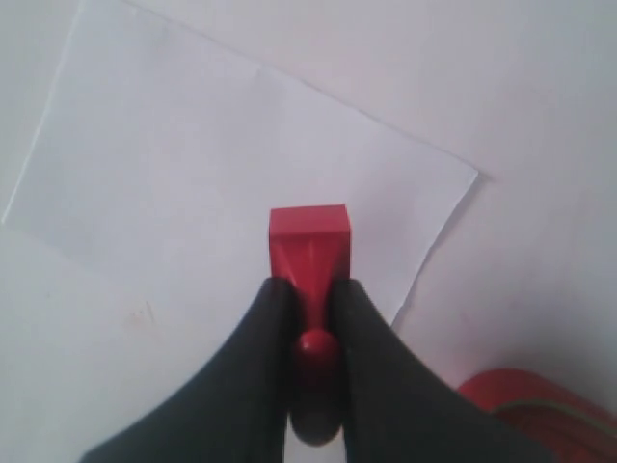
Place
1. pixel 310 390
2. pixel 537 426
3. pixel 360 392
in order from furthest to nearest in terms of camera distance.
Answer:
pixel 537 426, pixel 310 390, pixel 360 392

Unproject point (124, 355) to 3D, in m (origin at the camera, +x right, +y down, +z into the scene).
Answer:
(-0.070, 0.056, 0.183)

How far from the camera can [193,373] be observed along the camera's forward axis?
0.18 metres

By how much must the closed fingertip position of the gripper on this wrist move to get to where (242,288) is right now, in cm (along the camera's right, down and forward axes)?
(-2.6, -0.4, 5.7)

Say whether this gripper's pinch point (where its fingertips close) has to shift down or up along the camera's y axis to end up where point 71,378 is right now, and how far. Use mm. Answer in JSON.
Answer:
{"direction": "down", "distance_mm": 32}

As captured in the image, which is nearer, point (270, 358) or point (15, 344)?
point (270, 358)

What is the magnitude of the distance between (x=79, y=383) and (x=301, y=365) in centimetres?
13.0

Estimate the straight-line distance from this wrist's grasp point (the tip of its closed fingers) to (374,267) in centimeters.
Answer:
5.9

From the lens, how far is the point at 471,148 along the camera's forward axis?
0.542 ft

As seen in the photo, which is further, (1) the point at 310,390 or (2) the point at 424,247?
(2) the point at 424,247

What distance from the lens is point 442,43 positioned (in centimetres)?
16.2

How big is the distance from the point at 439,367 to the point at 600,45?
0.12 meters

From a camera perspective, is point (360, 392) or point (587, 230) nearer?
point (360, 392)

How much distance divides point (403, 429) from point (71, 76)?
166 millimetres

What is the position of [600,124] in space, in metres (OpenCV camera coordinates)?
(0.099, -0.028, 0.162)

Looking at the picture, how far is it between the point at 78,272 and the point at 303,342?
0.395 feet

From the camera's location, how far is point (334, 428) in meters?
0.10

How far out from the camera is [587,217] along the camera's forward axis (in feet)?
0.55

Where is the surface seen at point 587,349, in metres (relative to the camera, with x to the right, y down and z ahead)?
(0.101, 0.050, 0.173)

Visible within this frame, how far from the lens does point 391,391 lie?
0.07 meters

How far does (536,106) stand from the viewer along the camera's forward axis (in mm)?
162

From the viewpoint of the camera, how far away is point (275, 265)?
10.8 centimetres

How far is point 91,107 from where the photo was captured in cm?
17.3

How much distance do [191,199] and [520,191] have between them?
0.12 metres

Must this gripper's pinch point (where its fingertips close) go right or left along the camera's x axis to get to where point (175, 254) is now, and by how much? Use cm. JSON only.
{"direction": "left", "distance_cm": 5.0}

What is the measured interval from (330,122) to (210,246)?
6.3cm

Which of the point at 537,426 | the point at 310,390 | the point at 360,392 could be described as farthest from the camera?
the point at 537,426
